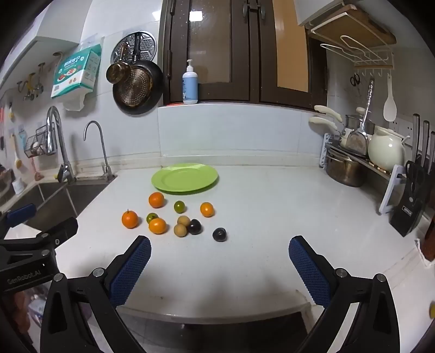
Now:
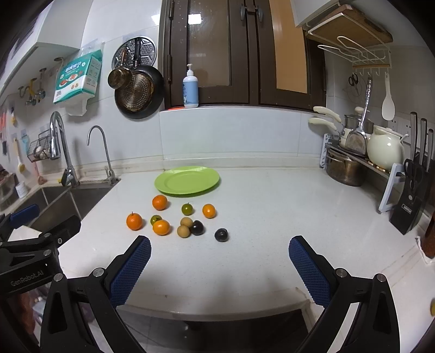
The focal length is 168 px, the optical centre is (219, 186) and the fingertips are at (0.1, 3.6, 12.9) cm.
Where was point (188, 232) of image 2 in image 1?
[185, 231]
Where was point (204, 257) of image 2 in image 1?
[201, 258]
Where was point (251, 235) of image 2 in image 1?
[250, 235]
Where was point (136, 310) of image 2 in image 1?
[131, 312]
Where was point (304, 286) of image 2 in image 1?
[304, 287]
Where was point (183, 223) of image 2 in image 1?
[180, 221]
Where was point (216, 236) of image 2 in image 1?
[214, 236]
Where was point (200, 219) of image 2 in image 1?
[198, 218]
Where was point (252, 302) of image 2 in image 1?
[252, 305]
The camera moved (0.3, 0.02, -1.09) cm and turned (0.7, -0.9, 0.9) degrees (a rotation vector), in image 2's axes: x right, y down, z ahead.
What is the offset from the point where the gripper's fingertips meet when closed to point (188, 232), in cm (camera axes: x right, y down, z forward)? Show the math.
Same point in image 1: (185, 231)
Lens distortion: small
With the camera's turn undone = (185, 231) rotated by (-0.7, 0.9, -0.9) degrees = (188, 234)
Shift in y = 234 - 232 = 2 px, too small to triangulate
Depth ≈ 32.5 cm
Right of the camera ≈ -6.3 cm
Down from the camera ≈ 9.2 cm
Offset = (right, down, depth) - fingertips = (-6.3, 9.2, 32.5) - (0.1, 3.6, 12.9) = (-6.4, 5.6, 19.6) cm
Is that point where the fingertips would close? no
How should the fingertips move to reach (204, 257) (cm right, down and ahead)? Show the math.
Same point in image 1: (201, 258)
Lens distortion: small
With the camera's turn undone = (201, 258) rotated by (-0.7, 0.9, -0.9) degrees = (205, 261)
Shift in y = 261 - 257 = 4 px, too small to triangulate
Depth ≈ 28.2 cm
Right of the camera ≈ -2.9 cm
Down from the camera ≈ 12.8 cm
Offset = (right, down, depth) - fingertips = (-2.9, 12.8, 28.2) - (0.1, 3.6, 12.9) = (-3.0, 9.2, 15.3) cm
Is that point where the fingertips would close? no
